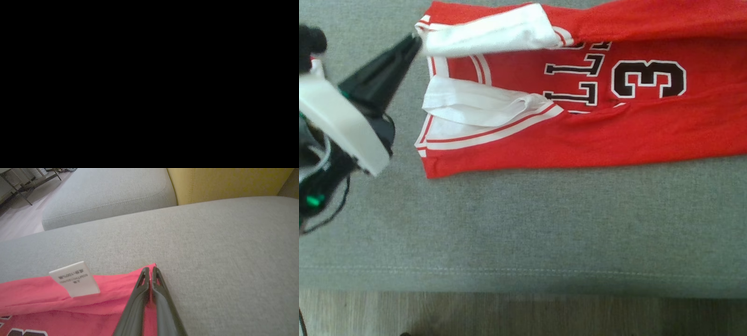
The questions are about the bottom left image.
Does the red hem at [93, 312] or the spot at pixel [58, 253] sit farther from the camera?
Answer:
It would be the spot at pixel [58, 253].
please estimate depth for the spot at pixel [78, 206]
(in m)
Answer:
The camera is 0.415 m from the spot at pixel [78, 206].
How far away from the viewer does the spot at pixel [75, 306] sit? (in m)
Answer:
Approximately 0.139 m.
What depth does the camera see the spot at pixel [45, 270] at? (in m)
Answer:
I'd say 0.205 m.
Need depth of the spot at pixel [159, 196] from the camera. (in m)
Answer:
I'd say 0.395 m.
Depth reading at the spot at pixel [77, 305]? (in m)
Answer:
Somewhere near 0.139 m.
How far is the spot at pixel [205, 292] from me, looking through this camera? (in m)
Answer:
Its depth is about 0.137 m.
